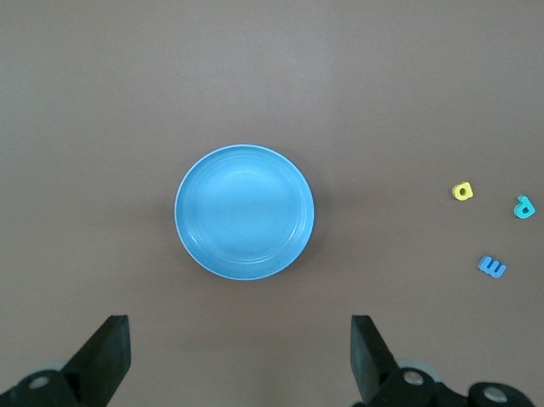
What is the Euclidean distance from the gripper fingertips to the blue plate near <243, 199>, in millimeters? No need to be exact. 383
